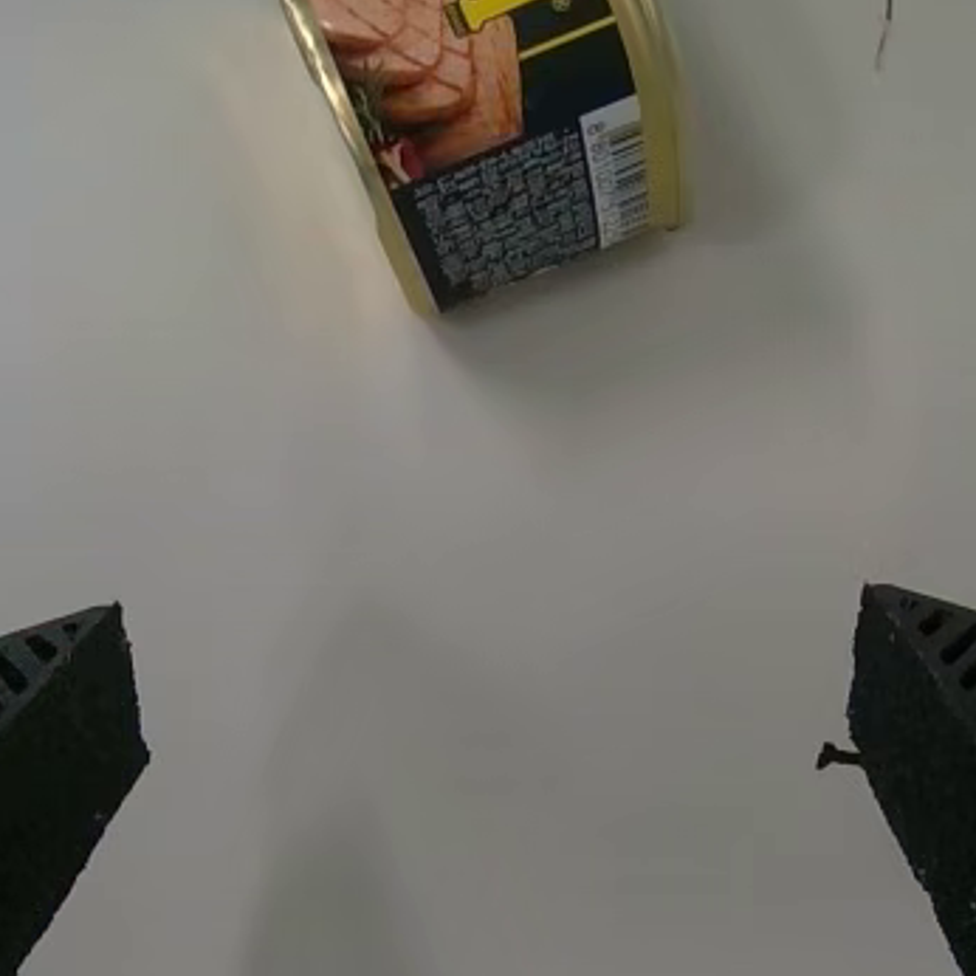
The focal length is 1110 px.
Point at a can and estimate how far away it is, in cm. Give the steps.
Position in the image: (500, 86)
Opposite edges: (345, 135), (661, 20)
Span in pixels = √((661 − 345)² + (135 − 20)²) = 336 px
Actual span ≈ 4.9 cm
Depth = focal length × actual span ÷ span in pixels = 1110 × 4.9 ÷ 336 = 16.2 cm
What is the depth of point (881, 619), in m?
0.115
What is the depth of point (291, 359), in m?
0.205
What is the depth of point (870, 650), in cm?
11.9
